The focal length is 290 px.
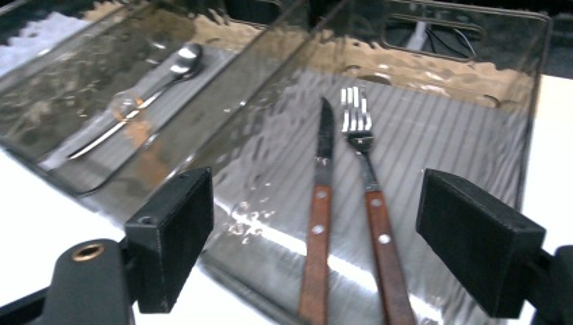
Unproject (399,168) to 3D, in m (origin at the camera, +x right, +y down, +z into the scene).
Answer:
(0.089, 0.005, 0.232)

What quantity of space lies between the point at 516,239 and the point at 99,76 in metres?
0.35

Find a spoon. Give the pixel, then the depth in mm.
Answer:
[187, 61], 332 mm

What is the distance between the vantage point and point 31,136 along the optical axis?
25.8 centimetres

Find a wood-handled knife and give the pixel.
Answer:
[320,203]

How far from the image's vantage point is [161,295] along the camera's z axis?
0.07 meters

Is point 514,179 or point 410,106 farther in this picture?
point 410,106

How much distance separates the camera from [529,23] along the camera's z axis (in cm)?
21.0

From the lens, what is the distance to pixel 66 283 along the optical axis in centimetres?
5.1

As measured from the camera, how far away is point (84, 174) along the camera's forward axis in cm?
26.7

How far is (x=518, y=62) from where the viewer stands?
23.0cm

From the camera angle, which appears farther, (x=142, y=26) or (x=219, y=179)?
(x=142, y=26)

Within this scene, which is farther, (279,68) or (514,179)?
(279,68)

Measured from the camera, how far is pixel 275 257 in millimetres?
199

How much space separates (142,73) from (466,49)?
321mm

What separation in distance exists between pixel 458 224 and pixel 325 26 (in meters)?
0.22

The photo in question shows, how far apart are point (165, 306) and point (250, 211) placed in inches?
6.09

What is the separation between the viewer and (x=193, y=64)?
334mm

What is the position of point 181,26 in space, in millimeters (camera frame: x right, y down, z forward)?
(-126, -164, 353)
